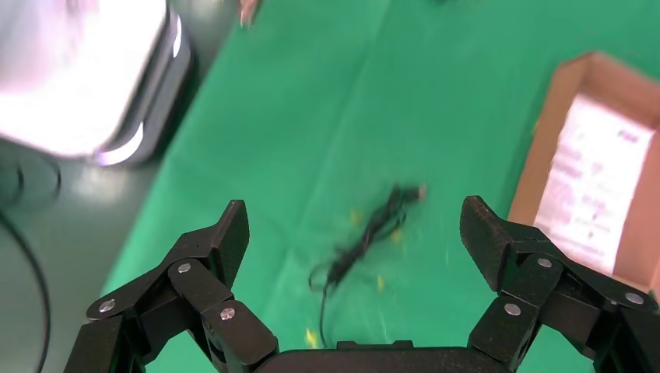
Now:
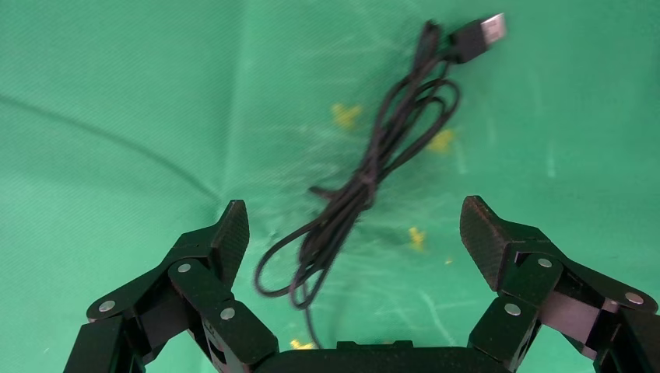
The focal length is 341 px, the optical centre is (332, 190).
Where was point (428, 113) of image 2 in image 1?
[388, 226]
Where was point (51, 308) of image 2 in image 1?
hidden
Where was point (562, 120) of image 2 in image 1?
[451, 239]
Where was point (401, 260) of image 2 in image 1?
[368, 301]
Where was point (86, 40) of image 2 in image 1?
[245, 171]
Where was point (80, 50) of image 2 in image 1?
[240, 175]
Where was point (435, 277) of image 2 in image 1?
[385, 315]
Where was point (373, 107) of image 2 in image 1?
[364, 220]
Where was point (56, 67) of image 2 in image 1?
[228, 180]
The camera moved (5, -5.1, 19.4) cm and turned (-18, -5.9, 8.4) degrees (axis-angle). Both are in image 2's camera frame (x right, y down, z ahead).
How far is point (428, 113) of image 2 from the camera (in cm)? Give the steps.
In image 1: (388, 226)
Lens distortion: small
With the camera's turn undone = (388, 226) rotated by (18, 5.9, -8.4) degrees = (423, 106)
Shift in y = 106 − 113 = -7 px, too small to triangulate
Depth by eye ≈ 18.9 cm
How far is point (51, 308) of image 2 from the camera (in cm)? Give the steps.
In image 1: hidden, so can't triangulate
Depth by eye ≈ 19.4 cm
